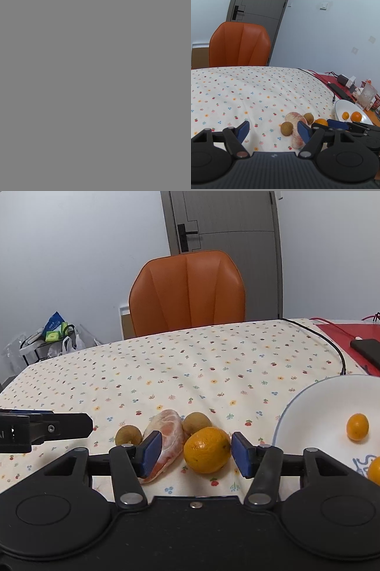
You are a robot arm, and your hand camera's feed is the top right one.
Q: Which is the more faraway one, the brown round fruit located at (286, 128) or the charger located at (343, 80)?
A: the charger
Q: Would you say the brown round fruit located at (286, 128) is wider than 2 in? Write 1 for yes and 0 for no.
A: 0
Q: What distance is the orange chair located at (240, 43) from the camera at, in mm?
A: 769 mm
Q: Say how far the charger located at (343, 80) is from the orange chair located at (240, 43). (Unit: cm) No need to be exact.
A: 79 cm
